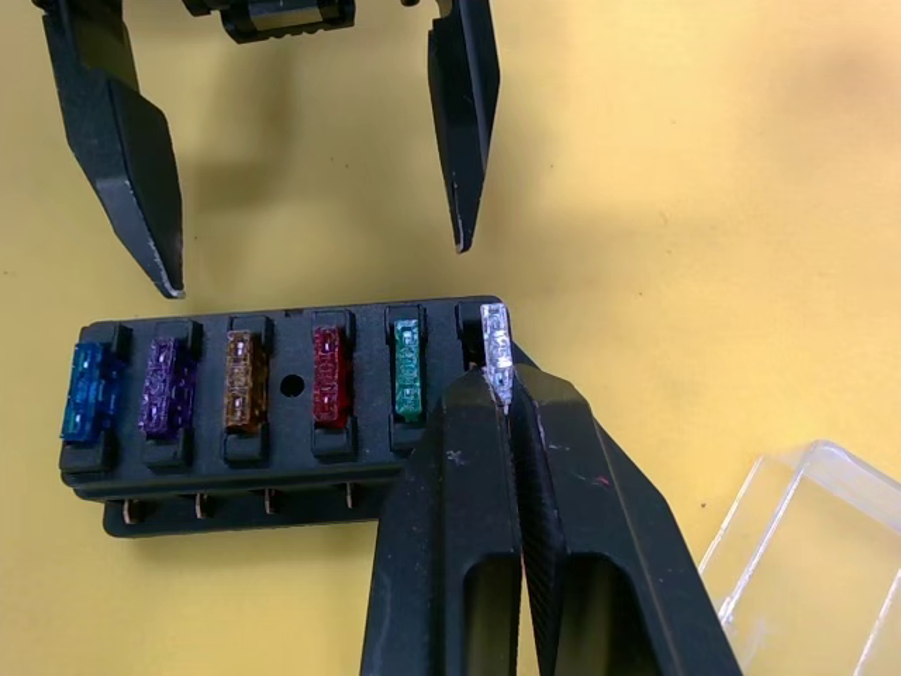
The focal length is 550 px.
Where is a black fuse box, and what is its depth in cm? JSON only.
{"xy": [292, 471], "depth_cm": 11.5}
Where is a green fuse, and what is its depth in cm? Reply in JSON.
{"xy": [408, 380], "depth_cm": 11.6}
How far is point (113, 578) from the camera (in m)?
0.128
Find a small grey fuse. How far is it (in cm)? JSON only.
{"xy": [496, 324], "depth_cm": 11.3}
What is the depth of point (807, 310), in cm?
15.8
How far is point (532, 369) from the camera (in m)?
0.098
